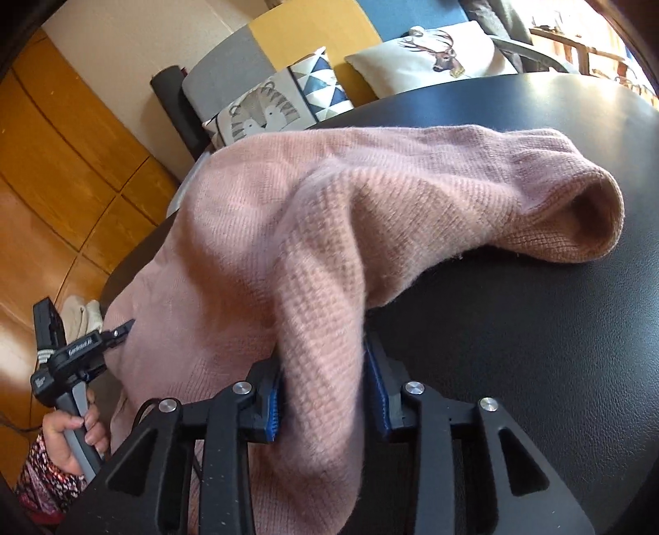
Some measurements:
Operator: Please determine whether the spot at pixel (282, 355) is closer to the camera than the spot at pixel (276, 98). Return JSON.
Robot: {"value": true}
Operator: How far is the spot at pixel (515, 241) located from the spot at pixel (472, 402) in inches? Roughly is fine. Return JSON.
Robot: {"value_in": 4}
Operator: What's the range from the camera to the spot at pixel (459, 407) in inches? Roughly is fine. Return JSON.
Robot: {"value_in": 3}
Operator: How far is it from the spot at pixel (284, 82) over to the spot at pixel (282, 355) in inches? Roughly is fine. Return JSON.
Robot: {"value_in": 32}
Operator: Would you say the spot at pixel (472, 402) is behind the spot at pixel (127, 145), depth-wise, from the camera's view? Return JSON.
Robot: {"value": false}
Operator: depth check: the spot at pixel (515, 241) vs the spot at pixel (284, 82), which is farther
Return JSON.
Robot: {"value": "spot at pixel (284, 82)"}
